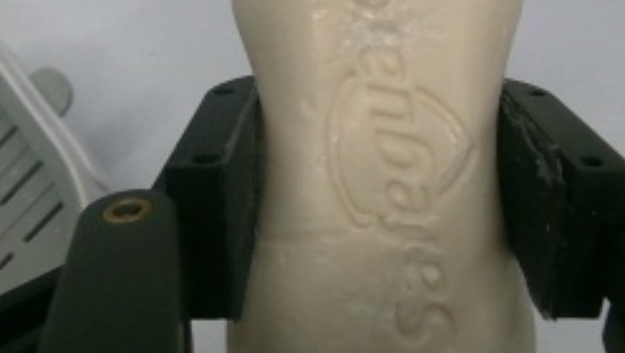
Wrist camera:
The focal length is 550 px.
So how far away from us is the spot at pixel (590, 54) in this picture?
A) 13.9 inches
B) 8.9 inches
B

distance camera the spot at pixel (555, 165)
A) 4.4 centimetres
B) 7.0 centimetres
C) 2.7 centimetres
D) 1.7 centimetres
B

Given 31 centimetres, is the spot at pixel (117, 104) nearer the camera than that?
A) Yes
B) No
A

